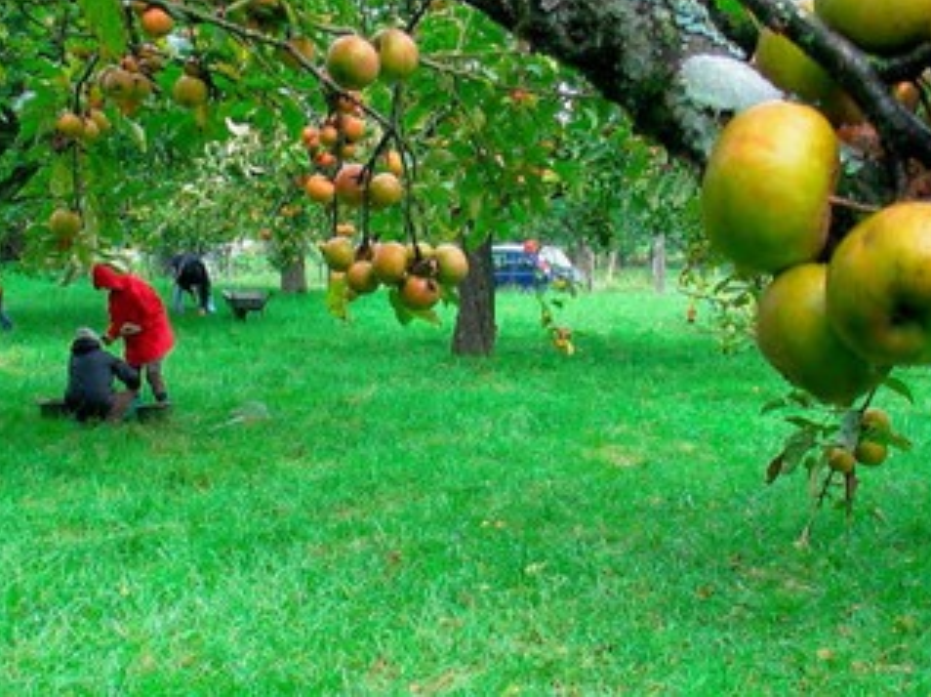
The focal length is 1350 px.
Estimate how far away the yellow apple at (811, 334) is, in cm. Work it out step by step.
Edge pixels: (775, 277), (847, 406)
Actual size ≈ 8.2 cm
Size in pixels = √((847 − 775)² + (406 − 277)²) = 148 px
Distance from the camera = focal length × actual size ÷ size in pixels = 1350 × 8.2 ÷ 148 = 74.8 cm
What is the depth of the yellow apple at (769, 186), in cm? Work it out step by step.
Edge pixels: (773, 100), (772, 274)
Actual size ≈ 9.1 cm
Size in pixels = √((773 − 772)² + (274 − 100)²) = 174 px
Distance from the camera = focal length × actual size ÷ size in pixels = 1350 × 9.1 ÷ 174 = 70.6 cm
